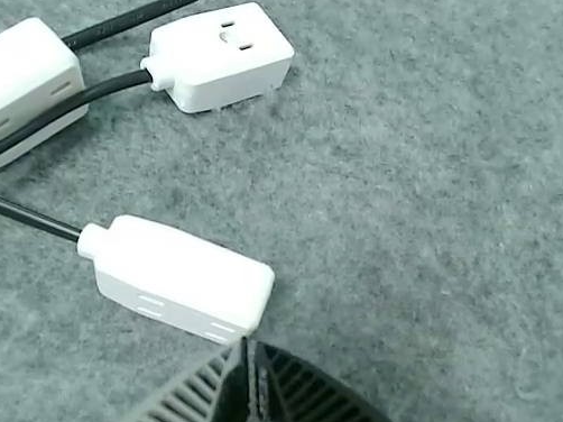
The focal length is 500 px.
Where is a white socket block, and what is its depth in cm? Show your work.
Pixel: (182, 276)
Edges: (79, 241), (264, 311)
Span in the image = √((264 - 79)² + (311 - 241)²) = 198 px
Real span ≈ 5.8 cm
Distance from the camera = focal length × real span / span in the image = 500 × 5.8 / 198 = 14.6 cm
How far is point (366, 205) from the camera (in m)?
0.209
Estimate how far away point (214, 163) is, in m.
0.194
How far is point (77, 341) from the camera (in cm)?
15.7
